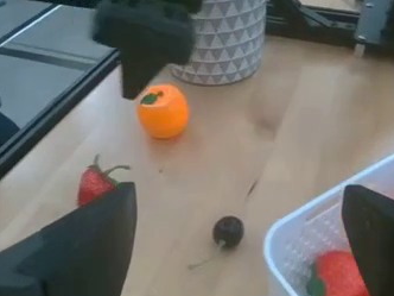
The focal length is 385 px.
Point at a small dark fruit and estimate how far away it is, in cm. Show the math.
Pixel: (228, 229)
Edge pixels: (221, 246), (236, 216)
Apparent size = sqrt((236 - 221)^2 + (246 - 216)^2) = 34 px
Actual size: about 2.6 cm
Distance = focal length * actual size / apparent size = 385 * 2.6 / 34 = 29.4 cm
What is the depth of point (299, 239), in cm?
23.6
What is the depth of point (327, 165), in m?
0.369
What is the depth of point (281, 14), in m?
0.544
